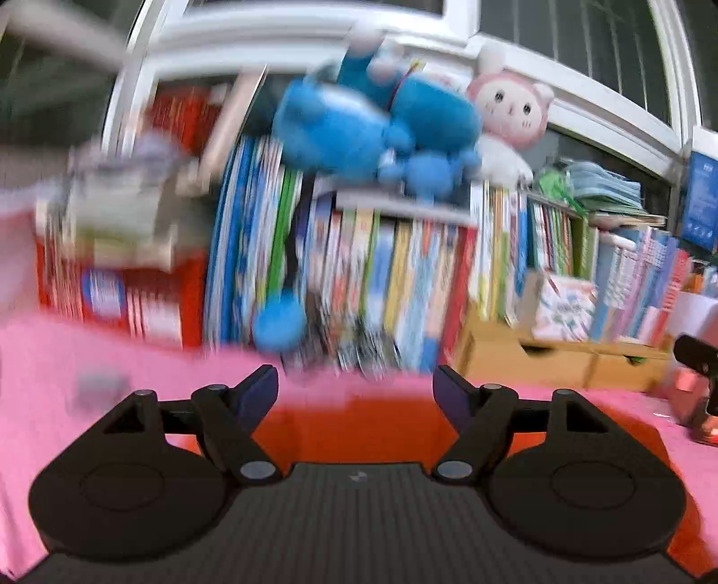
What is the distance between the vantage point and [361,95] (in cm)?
42.4

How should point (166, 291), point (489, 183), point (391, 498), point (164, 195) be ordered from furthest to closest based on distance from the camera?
point (489, 183) → point (166, 291) → point (164, 195) → point (391, 498)

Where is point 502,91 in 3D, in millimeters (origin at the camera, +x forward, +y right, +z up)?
(455, 243, 336)

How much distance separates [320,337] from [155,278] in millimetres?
245

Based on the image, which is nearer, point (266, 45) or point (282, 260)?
point (282, 260)

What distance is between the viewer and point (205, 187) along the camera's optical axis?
0.390 metres

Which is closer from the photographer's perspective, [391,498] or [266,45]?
[391,498]

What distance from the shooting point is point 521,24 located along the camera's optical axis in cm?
57.3

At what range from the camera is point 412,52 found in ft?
1.681

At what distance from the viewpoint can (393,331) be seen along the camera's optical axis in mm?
488

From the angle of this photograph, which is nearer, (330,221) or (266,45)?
(330,221)

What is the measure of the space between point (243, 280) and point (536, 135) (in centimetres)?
53.0

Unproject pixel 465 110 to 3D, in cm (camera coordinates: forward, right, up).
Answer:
(40.3, 15.0, 25.2)

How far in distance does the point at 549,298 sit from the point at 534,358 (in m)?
0.092

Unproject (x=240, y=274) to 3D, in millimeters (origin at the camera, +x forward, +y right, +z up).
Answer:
(422, -155, 22)

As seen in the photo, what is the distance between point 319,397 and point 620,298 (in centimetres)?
51.6

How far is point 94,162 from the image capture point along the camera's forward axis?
334 millimetres

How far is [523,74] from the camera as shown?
50.0cm

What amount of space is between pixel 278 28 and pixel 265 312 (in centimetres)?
54.3

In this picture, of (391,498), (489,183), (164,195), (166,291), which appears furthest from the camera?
(489,183)

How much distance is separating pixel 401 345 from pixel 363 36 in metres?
0.444

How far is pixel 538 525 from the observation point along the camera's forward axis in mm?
39

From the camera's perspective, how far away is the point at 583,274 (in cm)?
48.6
